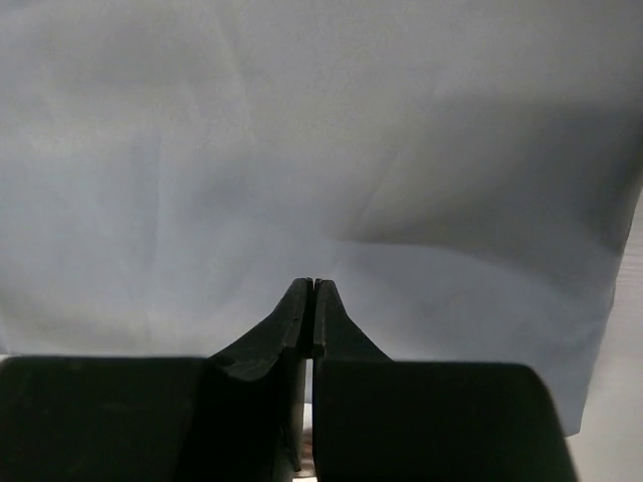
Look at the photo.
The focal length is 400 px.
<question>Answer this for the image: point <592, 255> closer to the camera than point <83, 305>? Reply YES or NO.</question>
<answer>YES.</answer>
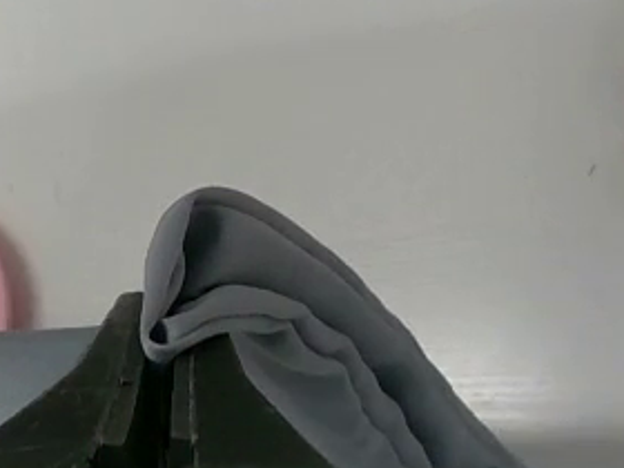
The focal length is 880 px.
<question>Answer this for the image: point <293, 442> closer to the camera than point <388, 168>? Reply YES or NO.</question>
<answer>YES.</answer>
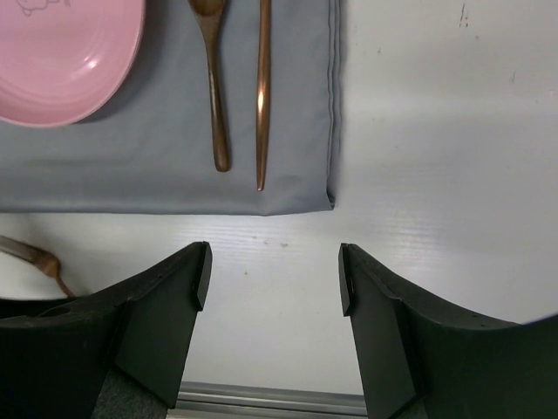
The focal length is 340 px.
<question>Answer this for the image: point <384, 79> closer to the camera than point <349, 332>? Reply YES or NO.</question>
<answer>YES.</answer>
